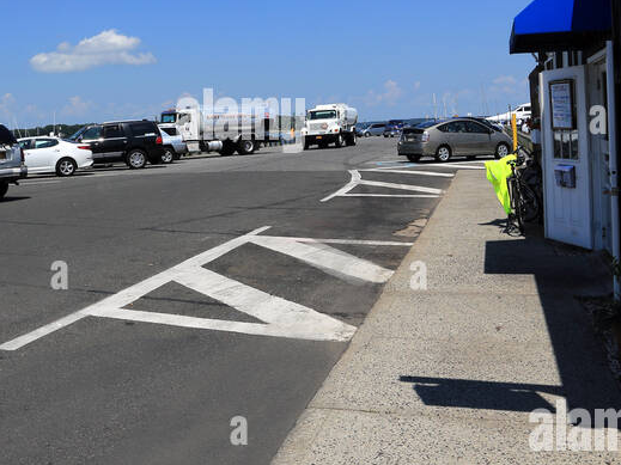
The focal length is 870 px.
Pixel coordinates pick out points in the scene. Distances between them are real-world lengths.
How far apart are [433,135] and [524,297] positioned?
79.4ft

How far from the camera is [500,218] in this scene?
15.4 meters

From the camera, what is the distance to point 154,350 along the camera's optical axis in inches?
277

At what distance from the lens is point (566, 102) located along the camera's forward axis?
37.5 feet

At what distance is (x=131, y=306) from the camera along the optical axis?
27.9 ft

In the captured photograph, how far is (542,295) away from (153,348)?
392cm

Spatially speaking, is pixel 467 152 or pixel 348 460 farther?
pixel 467 152

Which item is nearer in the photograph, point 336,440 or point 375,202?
point 336,440

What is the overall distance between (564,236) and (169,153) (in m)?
28.0

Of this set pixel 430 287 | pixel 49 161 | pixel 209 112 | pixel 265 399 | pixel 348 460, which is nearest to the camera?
pixel 348 460

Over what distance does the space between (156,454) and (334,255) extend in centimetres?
711

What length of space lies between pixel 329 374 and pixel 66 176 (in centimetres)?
2739

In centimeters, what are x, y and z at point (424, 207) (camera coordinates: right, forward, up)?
(227, 1789, 53)

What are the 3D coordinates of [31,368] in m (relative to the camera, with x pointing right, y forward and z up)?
(-2.09, 6.45, -1.02)

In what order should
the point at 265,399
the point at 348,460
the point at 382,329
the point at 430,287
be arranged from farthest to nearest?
1. the point at 430,287
2. the point at 382,329
3. the point at 265,399
4. the point at 348,460

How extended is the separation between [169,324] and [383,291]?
2.61m

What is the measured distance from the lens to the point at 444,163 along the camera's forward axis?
32309mm

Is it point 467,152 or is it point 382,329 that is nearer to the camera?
point 382,329

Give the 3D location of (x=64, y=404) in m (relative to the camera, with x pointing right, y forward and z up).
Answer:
(-1.62, 5.68, -1.12)

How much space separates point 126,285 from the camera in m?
9.54

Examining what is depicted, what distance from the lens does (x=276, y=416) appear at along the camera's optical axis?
18.4ft

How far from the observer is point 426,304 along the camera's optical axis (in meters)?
8.58

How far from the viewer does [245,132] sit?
150 ft
